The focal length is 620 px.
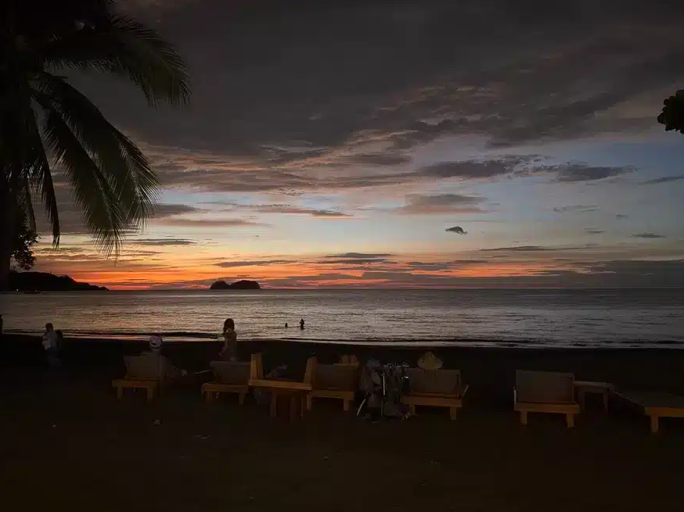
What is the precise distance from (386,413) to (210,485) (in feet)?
11.7

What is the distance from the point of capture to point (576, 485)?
6221 mm

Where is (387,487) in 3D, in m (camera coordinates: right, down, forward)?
(0.44, 2.25, 6.08)

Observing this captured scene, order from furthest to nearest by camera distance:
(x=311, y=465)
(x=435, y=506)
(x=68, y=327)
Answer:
1. (x=68, y=327)
2. (x=311, y=465)
3. (x=435, y=506)

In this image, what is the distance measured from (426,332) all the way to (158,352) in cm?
3197

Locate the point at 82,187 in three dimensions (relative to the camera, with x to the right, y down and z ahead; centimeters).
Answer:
(-474, -126, 1113)

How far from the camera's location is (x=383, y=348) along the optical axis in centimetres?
2513

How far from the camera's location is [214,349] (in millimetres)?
21204

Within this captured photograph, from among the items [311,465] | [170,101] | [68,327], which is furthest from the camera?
[68,327]

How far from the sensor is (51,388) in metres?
11.5

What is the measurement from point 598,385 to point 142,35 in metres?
9.74

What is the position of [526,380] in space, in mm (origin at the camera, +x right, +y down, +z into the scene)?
(2651, 1793, 9062)

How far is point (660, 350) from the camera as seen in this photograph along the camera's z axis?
24715 millimetres

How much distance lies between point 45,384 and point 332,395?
6.24 meters

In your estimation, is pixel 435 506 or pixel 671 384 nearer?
pixel 435 506

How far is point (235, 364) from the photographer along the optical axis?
1048 cm

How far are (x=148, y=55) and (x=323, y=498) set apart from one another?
323 inches

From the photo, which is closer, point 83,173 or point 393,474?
point 393,474

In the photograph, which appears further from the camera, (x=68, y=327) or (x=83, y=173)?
(x=68, y=327)

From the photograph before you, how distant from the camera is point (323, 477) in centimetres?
637

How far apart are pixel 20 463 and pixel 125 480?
4.49 ft

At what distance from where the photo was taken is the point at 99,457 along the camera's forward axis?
22.6 feet

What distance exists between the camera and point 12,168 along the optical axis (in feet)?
35.6
